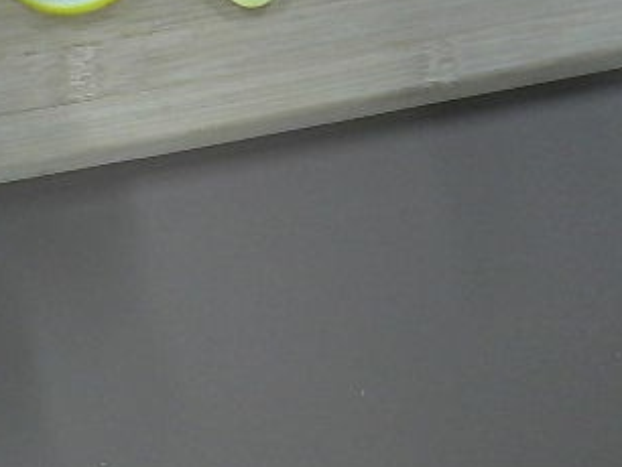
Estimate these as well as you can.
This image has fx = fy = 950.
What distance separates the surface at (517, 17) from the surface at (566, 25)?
19 mm.
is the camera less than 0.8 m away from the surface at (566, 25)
Yes.
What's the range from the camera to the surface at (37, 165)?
354 mm.
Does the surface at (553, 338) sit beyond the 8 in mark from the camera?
Yes.
